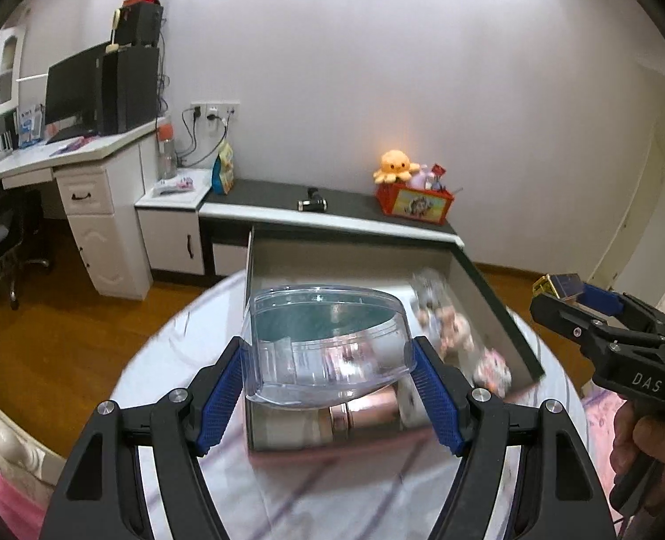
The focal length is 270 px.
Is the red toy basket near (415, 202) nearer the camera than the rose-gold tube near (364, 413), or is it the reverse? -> rose-gold tube
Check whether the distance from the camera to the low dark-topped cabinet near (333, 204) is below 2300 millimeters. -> yep
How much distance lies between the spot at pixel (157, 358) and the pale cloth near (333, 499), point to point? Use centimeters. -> 19.4
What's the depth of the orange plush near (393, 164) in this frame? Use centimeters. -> 111.9
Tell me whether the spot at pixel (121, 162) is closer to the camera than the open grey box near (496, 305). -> nope
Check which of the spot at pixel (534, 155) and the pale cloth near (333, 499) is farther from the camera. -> spot at pixel (534, 155)
